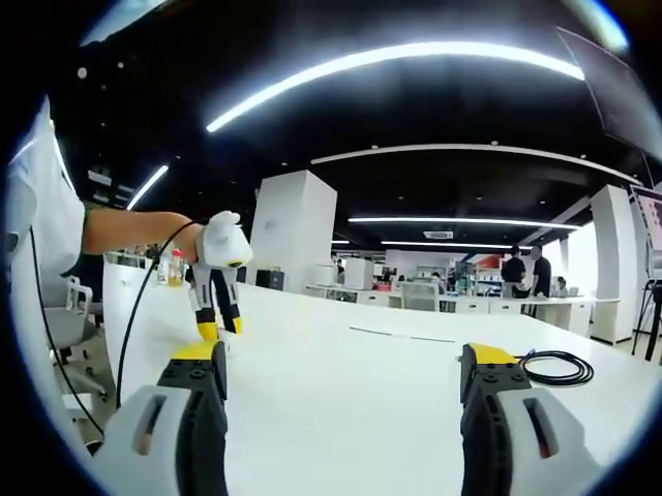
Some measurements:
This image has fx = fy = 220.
The surface at x=403, y=111: more than 5.3 m from the lens or not? Answer yes or no. Answer: no
Camera distance of the surface at x=343, y=227, in m? Round it. Answer: about 5.5 m
Estimate the camera's range to the surface at x=340, y=217. Give it in m. Round it. Answer: about 5.5 m
For this image, determine the depth of the surface at x=211, y=95. Give it in m. Round it. Answer: about 1.8 m
What's the depth to the surface at x=487, y=155, in m? Round it. Answer: about 2.5 m
I'm trying to figure out if the surface at x=433, y=248 or the surface at x=310, y=76 is closer to the camera. Which? Answer: the surface at x=310, y=76
Roughly how far is the surface at x=433, y=248 from the surface at x=310, y=76 in the actual scene, in m? Round it. Answer: about 4.8 m
